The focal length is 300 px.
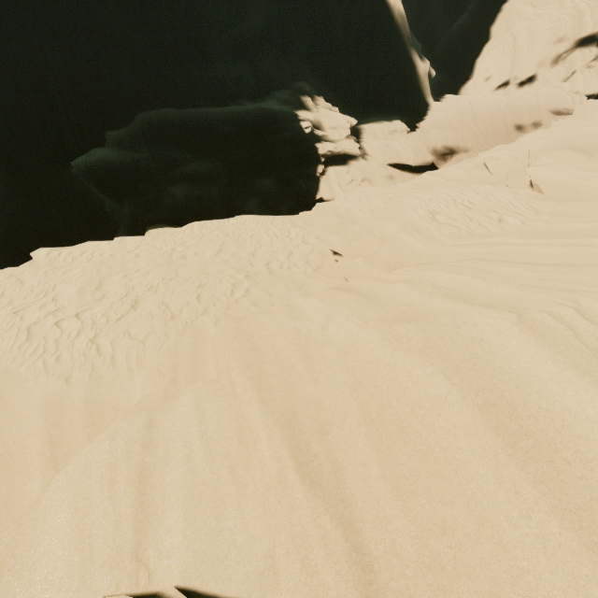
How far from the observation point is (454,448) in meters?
2.32

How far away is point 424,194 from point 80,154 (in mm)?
20824

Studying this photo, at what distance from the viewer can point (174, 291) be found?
25.2ft

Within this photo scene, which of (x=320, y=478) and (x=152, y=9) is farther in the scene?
(x=152, y=9)

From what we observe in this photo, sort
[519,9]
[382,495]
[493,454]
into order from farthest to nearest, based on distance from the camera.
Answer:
1. [519,9]
2. [382,495]
3. [493,454]

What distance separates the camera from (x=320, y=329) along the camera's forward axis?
3479 mm

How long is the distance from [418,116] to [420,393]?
32.7 m

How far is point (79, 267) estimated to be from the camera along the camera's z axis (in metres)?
9.28

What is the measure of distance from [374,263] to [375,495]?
205 inches

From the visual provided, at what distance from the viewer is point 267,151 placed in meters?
19.9

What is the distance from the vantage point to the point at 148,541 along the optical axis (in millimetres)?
2654

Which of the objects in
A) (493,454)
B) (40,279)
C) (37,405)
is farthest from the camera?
(40,279)

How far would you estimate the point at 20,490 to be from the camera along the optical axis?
4.95 meters

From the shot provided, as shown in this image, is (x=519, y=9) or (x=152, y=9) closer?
(x=152, y=9)

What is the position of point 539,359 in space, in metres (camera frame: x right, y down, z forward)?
(2.03, 0.51, 2.52)

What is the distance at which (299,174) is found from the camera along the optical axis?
66.5ft

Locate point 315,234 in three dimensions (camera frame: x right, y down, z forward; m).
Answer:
(0.65, -2.54, 11.88)

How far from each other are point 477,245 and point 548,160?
6.30 metres

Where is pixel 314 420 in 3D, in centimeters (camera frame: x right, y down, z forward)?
(15, 116, 285)

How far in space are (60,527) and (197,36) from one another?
2614 centimetres

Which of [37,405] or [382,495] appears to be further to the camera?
[37,405]

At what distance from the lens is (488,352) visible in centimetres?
264

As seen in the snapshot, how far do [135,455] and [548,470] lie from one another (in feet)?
11.8
